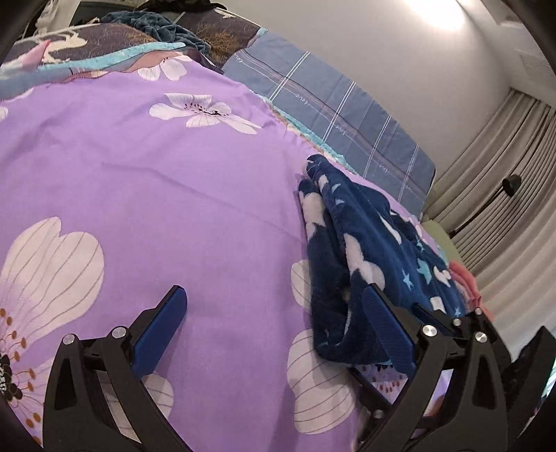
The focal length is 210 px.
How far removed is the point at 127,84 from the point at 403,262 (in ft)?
1.691

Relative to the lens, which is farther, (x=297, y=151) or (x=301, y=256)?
(x=297, y=151)

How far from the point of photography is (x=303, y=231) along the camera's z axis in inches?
9.10

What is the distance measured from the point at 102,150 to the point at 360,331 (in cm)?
26.7

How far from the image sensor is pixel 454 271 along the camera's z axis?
0.581m

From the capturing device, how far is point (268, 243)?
7.23 inches

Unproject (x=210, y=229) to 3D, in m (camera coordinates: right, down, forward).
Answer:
(-0.049, 0.002, 0.156)

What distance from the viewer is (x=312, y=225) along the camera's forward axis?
223 mm

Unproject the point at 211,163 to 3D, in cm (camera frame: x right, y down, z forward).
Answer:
(-7.0, -6.8, 22.0)

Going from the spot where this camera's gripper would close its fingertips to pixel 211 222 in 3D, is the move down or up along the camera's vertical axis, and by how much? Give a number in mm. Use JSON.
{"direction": "up", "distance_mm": 38}

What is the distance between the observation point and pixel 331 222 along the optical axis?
8.50 inches

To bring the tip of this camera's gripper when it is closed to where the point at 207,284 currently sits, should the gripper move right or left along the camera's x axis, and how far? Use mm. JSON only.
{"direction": "left", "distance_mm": 42}

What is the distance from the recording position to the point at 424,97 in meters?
1.042

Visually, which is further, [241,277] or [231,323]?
[241,277]

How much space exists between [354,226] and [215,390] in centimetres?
16.1

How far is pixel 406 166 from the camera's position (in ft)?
3.755

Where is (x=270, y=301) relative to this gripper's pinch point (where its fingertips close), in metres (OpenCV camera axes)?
(-0.003, 0.017, 0.011)

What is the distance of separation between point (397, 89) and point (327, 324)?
1.537m

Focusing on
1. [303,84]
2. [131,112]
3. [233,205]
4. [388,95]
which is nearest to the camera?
[233,205]

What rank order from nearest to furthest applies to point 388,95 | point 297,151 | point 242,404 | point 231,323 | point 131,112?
point 242,404 < point 231,323 < point 131,112 < point 297,151 < point 388,95

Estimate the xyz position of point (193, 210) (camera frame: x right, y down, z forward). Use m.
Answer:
(-0.064, -0.013, 0.159)

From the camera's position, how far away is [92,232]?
100 millimetres

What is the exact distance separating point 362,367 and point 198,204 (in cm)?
18.3

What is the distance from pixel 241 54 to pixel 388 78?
3.099 ft

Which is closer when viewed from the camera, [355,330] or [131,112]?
[355,330]

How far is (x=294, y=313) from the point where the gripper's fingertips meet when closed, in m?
0.035

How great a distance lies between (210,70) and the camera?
1.627ft
